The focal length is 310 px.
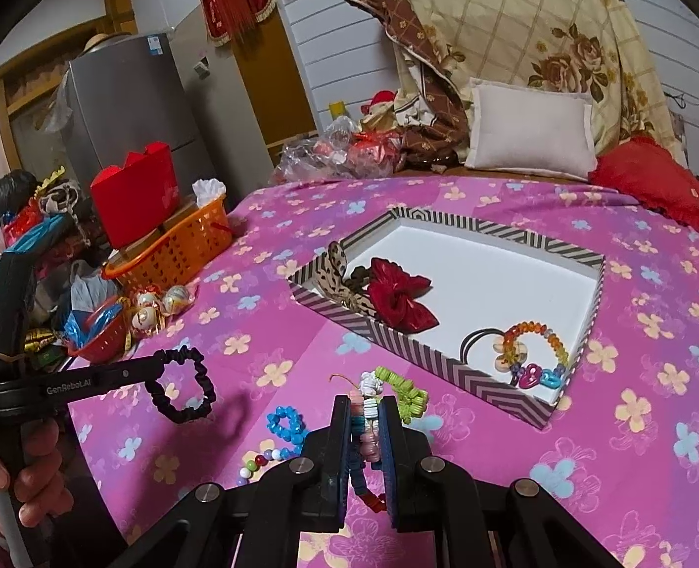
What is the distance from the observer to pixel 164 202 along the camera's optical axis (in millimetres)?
552

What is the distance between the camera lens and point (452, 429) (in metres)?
0.203

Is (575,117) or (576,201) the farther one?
(575,117)

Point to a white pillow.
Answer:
[528,130]

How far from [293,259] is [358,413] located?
395mm

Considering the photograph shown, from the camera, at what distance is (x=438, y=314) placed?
30.9 cm

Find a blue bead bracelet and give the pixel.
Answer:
(286, 425)

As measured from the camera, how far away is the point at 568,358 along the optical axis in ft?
0.690

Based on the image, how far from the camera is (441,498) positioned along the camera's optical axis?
0.193ft

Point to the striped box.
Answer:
[474, 377]

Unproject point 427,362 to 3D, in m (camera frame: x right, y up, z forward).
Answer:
(0.065, -0.065, 0.243)

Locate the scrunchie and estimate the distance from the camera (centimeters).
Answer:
[184,384], 32.5 centimeters

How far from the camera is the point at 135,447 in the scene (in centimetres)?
25.7

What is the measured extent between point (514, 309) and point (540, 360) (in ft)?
0.233

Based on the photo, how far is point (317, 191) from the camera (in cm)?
83.0

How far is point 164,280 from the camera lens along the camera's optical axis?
534 mm

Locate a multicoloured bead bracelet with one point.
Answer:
[368,422]

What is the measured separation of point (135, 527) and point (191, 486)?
0.302ft

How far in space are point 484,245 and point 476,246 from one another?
0.011 m

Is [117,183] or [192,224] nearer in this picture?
[117,183]

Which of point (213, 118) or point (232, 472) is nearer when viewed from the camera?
point (232, 472)

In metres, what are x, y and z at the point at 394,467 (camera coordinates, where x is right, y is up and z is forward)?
(0.013, -0.051, 0.073)
